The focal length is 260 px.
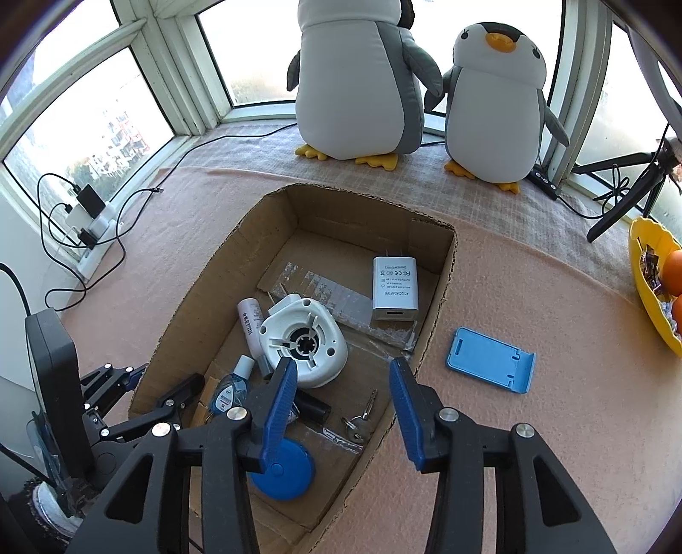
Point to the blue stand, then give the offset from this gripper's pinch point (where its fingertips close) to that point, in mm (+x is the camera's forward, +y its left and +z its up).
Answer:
(490,360), offset (54, -118, -16)

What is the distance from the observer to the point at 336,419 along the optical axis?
0.18 meters

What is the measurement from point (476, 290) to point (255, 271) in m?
0.20

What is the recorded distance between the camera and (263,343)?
165 mm

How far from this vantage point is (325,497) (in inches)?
6.07

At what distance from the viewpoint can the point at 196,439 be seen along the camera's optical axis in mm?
66

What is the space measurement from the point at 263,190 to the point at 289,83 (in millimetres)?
174

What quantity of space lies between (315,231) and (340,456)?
20.8 cm

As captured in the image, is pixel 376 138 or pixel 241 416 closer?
pixel 241 416

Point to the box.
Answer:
(443,273)

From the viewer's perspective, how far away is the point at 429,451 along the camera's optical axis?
0.208 feet

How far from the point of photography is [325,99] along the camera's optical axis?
10.00 inches

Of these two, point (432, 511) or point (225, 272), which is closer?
point (432, 511)

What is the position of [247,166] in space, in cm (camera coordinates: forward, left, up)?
(36.1, 15.0, 20.5)

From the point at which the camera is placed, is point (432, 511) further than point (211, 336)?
No

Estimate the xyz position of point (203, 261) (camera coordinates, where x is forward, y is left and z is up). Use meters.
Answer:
(0.279, 0.165, 0.042)

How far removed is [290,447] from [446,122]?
14.48 inches

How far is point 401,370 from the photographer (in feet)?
0.34

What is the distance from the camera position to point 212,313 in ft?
0.68
